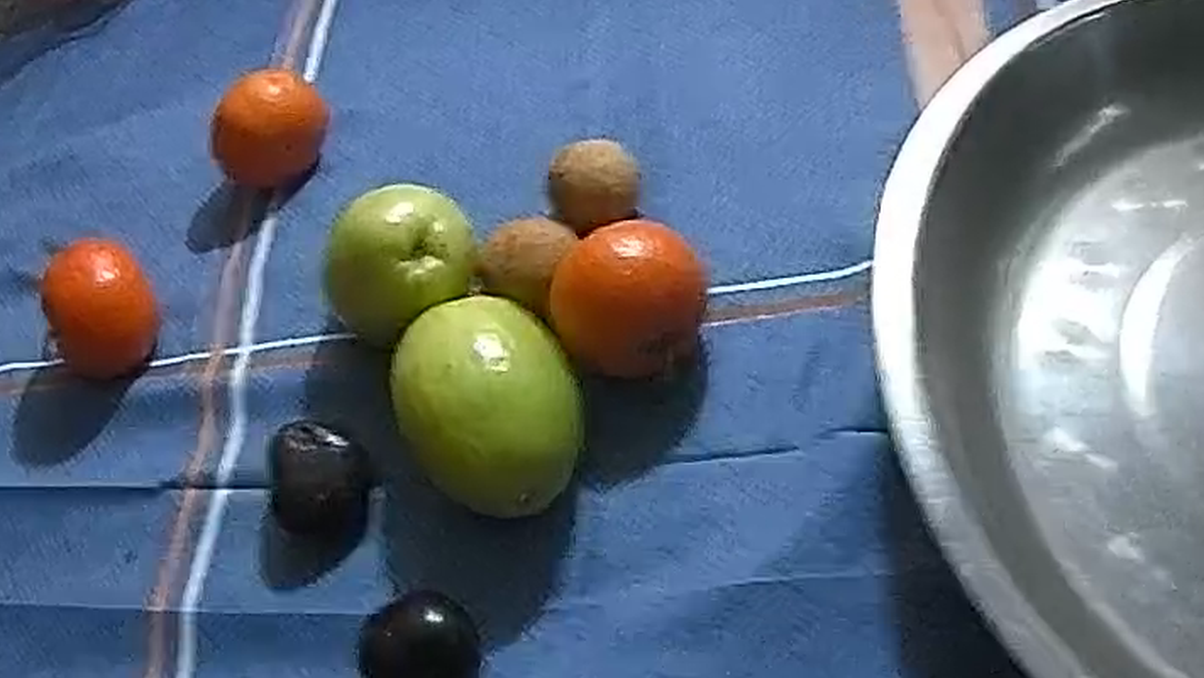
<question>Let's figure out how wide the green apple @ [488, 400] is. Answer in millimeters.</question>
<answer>My estimate is 39 mm.</answer>
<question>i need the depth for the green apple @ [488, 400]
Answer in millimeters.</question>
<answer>The depth is 212 mm.</answer>
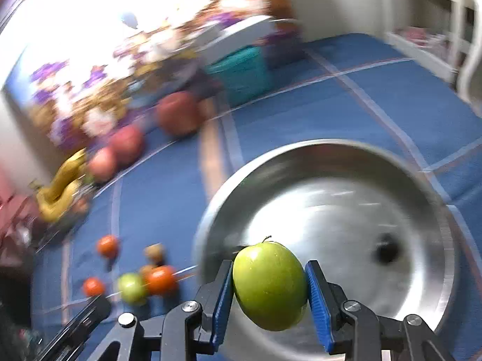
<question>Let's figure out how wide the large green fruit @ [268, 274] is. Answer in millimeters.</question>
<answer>My estimate is 37 mm.</answer>
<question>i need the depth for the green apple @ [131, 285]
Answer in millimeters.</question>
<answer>The depth is 213 mm.</answer>
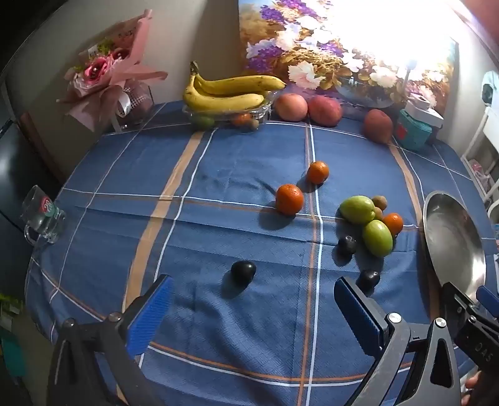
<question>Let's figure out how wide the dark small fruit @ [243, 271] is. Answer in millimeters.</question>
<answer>My estimate is 27 mm.</answer>
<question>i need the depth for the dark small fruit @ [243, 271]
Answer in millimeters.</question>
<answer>The depth is 205 mm.</answer>
